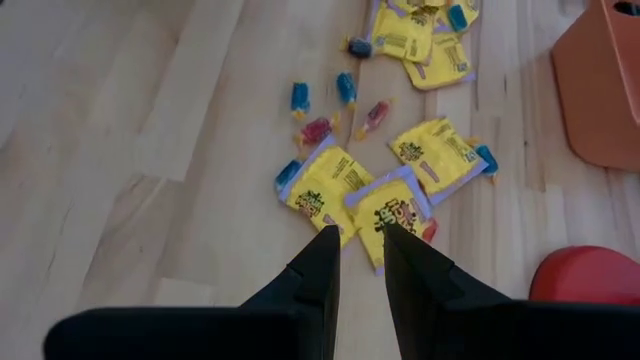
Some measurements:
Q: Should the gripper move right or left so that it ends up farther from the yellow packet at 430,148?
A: left
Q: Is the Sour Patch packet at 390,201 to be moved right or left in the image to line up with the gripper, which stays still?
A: left
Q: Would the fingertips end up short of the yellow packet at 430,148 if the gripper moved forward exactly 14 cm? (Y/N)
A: Y
